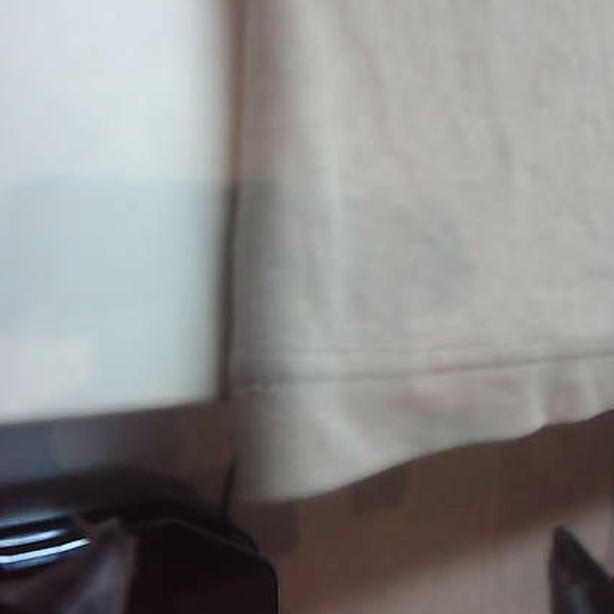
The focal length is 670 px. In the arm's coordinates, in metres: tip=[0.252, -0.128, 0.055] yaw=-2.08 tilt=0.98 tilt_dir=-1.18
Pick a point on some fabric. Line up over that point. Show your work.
Fabric: at (548, 171)
Spot straight below the gripper: (222, 522)
Error right in the image ≈ 0.093 m
Error up in the image ≈ 0.088 m
Image right, in the arm's axes = (cos(yaw), sin(yaw)) = (cos(-2.08), sin(-2.08)) = (-0.487, -0.873)
Image up, in the arm's axes = (-sin(yaw), cos(yaw)) = (0.873, -0.487)
Move = error right · image right + error up · image up = 0.093 · (-0.487, -0.873) + 0.088 · (0.873, -0.487) = (0.032, -0.124) m
Target = tip + move = (0.252, -0.128) + (0.032, -0.124) = (0.284, -0.252) m
Length of the move = √(0.032² + (-0.124)²) = 0.128 m
Lined up to begin with (within 0.02 m)? 0.128 ≥ 0.02, so no
